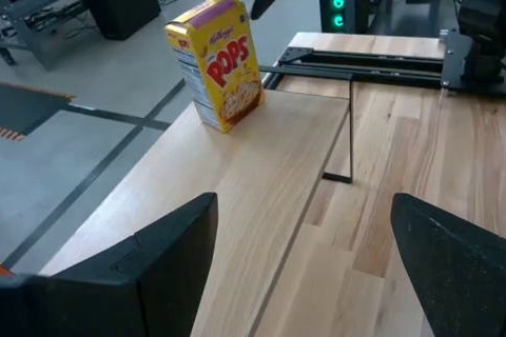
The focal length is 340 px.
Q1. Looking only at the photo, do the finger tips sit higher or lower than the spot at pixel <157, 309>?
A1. higher

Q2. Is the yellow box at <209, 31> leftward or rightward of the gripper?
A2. left

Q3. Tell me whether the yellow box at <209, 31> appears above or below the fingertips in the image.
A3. above

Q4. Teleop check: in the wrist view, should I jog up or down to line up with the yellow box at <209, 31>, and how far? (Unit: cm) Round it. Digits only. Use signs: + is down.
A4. -5

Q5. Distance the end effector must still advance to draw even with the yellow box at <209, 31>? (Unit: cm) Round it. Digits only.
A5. 24

